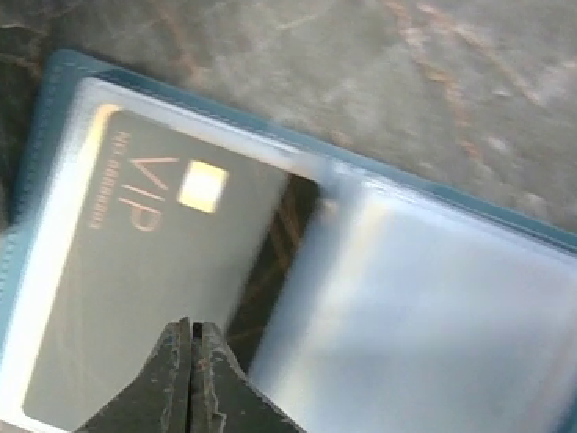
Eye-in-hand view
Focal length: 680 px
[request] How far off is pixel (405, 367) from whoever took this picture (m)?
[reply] About 0.172 m
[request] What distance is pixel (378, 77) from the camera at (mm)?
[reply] About 168 mm
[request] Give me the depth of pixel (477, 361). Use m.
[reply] About 0.174 m
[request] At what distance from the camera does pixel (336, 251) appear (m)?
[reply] About 0.170 m
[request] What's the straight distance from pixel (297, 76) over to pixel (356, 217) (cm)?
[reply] About 3.7 cm
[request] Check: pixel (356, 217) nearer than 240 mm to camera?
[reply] Yes
